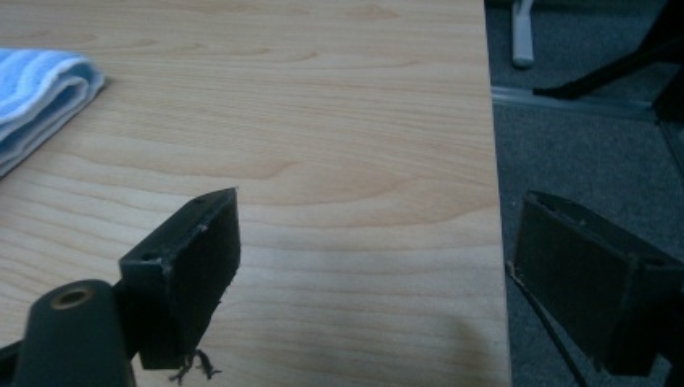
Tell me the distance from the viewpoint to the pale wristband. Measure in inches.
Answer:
I can't see the pale wristband here.
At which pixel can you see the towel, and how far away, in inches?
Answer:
(37, 89), 7.0 in
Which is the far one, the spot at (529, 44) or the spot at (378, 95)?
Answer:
I'd go with the spot at (529, 44).
